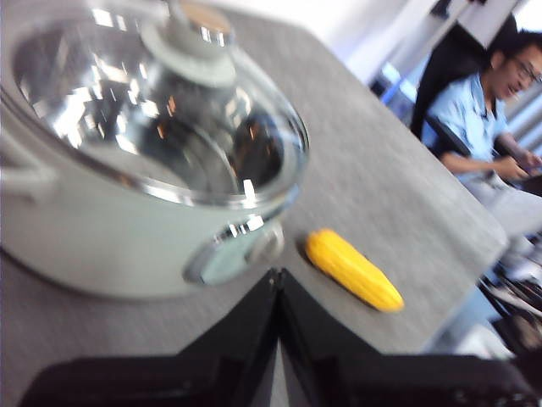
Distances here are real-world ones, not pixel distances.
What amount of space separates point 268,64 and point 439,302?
52.2 cm

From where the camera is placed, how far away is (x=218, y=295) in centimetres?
35.3

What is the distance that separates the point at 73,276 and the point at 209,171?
0.618 ft

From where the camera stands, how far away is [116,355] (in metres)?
0.276

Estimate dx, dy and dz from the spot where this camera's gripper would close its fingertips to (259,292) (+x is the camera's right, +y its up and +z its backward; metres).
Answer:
(-0.006, 0.004, 0.014)

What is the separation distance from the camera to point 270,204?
0.848 ft

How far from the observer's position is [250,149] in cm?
39.2

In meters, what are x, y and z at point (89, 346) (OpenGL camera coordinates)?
(-0.132, -0.100, -0.271)

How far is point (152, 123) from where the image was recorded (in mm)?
402

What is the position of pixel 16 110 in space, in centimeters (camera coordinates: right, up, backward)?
(-13.4, 4.8, -19.8)

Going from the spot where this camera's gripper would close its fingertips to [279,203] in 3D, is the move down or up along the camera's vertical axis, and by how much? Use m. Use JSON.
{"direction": "up", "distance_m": 0.030}

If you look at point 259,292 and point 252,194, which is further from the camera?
point 252,194

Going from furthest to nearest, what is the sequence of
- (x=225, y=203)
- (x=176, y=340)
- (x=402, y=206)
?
(x=402, y=206)
(x=176, y=340)
(x=225, y=203)

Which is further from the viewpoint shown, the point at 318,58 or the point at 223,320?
the point at 318,58

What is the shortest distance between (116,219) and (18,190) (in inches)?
1.93

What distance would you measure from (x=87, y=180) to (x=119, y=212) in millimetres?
25

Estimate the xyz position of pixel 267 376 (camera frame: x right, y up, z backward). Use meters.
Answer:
(-0.003, -0.047, -0.105)

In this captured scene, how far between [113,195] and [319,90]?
673 millimetres

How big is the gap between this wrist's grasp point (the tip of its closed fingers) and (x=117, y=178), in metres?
0.126

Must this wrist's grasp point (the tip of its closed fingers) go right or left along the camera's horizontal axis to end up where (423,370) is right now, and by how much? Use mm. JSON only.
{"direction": "right", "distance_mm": 19}

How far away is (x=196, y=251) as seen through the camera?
25.2 cm

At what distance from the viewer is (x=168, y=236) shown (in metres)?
0.235

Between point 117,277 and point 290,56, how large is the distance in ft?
2.344

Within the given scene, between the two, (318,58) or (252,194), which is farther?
(318,58)

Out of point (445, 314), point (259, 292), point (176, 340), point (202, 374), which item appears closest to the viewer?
point (202, 374)

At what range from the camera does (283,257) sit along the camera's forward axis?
0.434 metres

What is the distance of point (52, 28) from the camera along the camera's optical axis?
0.924ft
